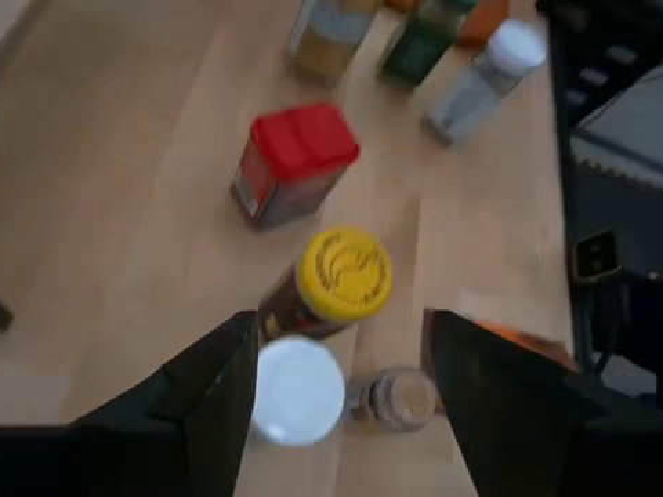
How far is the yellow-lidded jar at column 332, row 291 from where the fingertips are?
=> 105mm.
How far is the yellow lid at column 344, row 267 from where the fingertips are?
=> 114mm.
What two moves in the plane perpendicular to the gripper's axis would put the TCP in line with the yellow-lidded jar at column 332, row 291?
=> Right by 2mm and down by 35mm.
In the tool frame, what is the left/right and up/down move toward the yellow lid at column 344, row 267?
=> Right by 9mm and down by 27mm.
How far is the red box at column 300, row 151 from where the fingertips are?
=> 182mm.
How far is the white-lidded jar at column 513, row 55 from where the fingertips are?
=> 325mm.
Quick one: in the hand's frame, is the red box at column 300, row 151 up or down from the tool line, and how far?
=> Up by 21mm.
